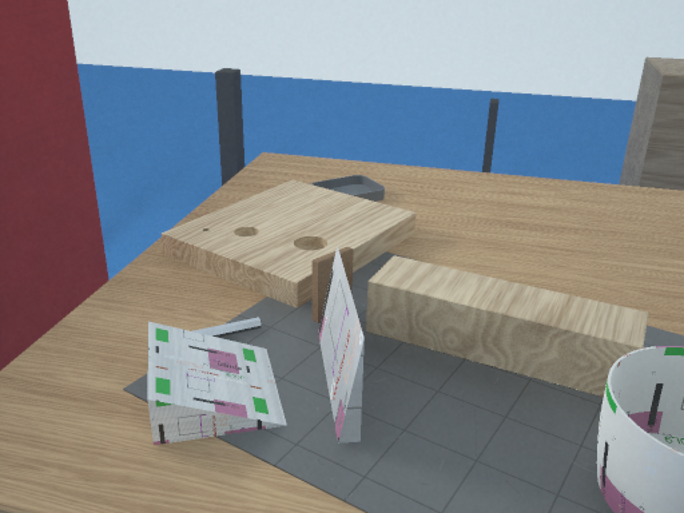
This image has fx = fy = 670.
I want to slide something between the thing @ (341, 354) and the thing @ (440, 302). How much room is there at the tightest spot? 23mm.
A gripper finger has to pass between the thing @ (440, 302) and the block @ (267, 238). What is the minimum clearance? 57mm.
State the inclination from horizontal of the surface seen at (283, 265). 0 degrees.
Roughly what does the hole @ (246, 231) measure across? 23mm.
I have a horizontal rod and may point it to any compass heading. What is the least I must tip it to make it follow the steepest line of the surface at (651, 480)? 87 degrees.
